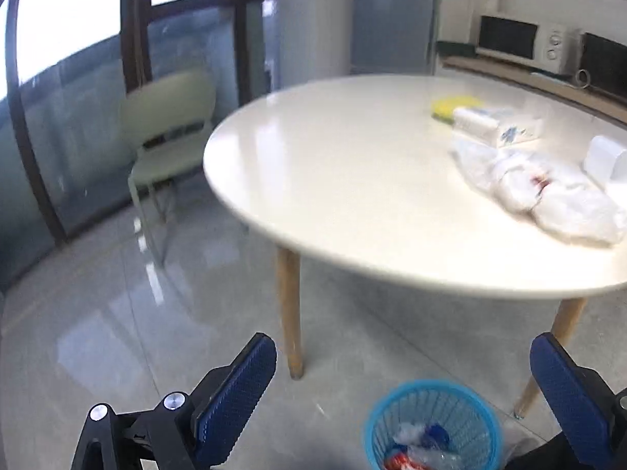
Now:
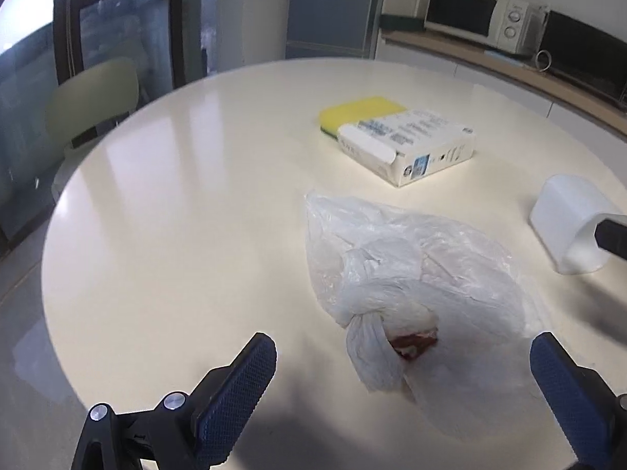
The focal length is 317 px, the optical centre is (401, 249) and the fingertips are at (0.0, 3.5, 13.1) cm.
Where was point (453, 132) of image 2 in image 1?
[526, 118]
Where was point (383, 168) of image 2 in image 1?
[488, 134]
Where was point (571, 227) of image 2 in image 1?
[610, 162]
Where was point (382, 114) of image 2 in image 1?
[477, 105]
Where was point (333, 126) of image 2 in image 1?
[446, 111]
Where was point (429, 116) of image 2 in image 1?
[506, 109]
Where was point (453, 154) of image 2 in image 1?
[529, 131]
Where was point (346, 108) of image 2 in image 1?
[450, 100]
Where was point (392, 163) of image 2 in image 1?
[495, 129]
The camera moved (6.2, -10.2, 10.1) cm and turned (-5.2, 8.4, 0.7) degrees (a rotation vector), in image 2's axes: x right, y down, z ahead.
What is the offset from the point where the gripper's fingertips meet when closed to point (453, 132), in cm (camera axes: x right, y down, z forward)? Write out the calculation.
Same point in image 1: (526, 118)
Lens distortion: too large to triangulate
Depth ~ 26.3 cm
Right of the camera ~ 4.5 cm
Down from the camera ~ -10.4 cm
Offset = (right, down, depth) - fingertips = (4.5, -10.4, 26.3) - (0.0, 3.5, 13.1) = (4.5, -13.9, 13.2) cm
Between the fingers? no
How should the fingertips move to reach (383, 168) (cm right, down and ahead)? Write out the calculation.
Same point in image 1: (488, 134)
Lens distortion: too large to triangulate
Depth ~ 23.3 cm
Right of the camera ~ -1.4 cm
Down from the camera ~ -6.1 cm
Offset = (right, down, depth) - fingertips = (-1.4, -6.1, 23.3) - (0.0, 3.5, 13.1) = (-1.4, -9.6, 10.2) cm
Between the fingers? no
